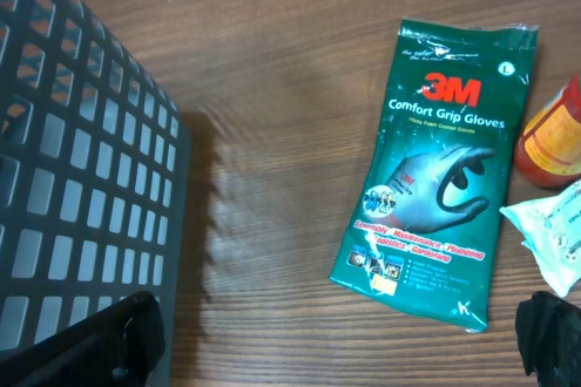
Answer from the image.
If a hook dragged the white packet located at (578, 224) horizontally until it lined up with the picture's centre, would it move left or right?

left

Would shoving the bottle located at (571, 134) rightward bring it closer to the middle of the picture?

no

